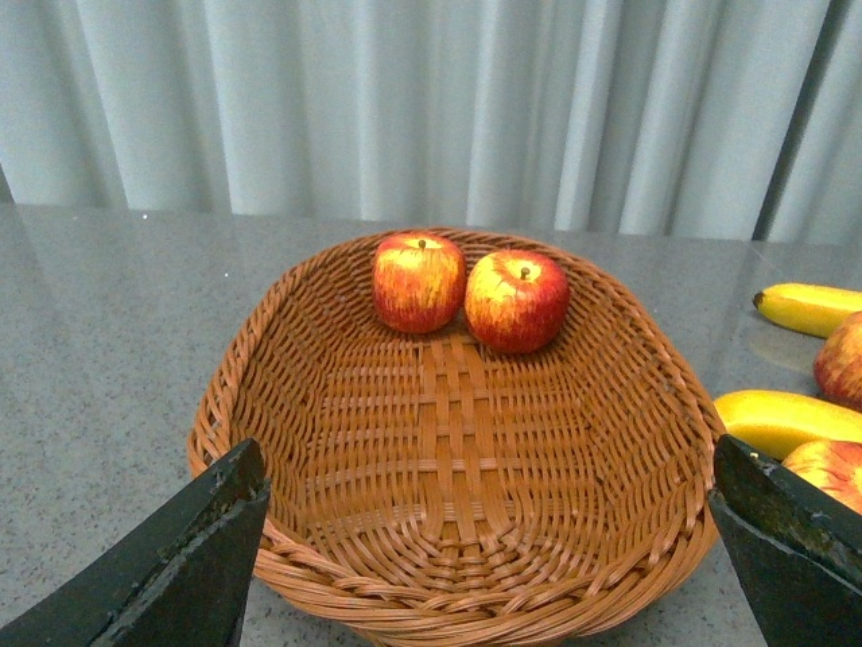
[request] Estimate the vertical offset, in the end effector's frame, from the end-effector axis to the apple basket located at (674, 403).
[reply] 9.1 cm down
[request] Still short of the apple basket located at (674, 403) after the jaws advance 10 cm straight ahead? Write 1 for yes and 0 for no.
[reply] 1
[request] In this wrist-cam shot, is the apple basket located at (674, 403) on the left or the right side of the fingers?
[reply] right
